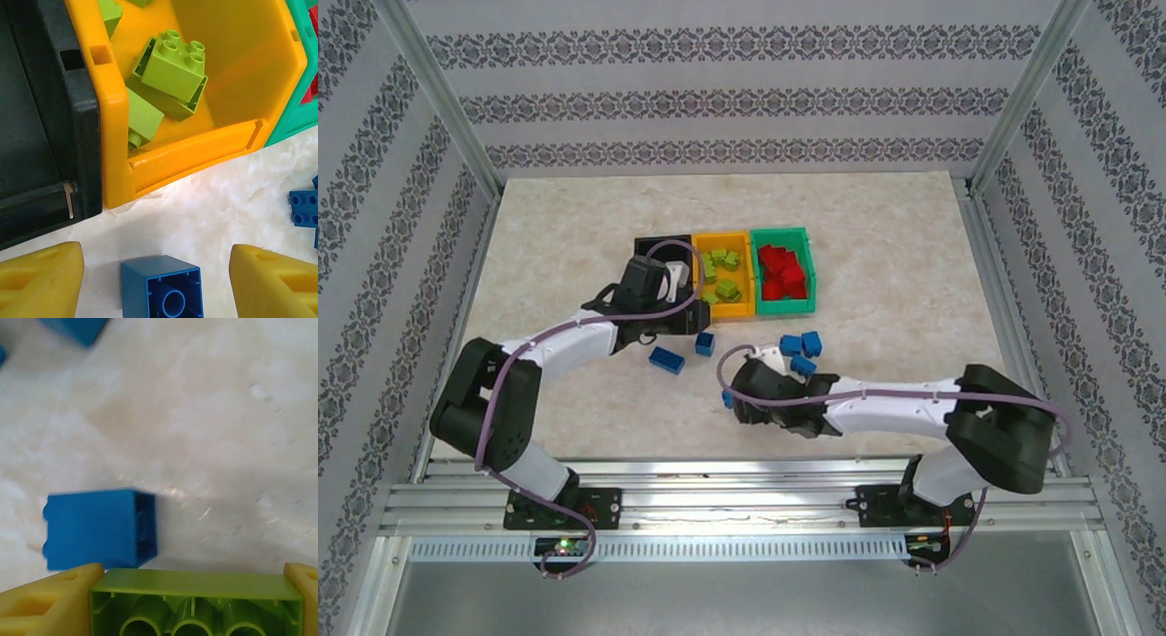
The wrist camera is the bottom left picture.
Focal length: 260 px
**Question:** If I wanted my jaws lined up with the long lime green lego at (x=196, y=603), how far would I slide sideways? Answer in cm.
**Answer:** 0.2 cm right

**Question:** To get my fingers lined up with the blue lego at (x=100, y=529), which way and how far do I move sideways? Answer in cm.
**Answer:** 3.5 cm left

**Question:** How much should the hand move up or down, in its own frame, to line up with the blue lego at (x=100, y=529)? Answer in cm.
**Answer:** 1.0 cm up

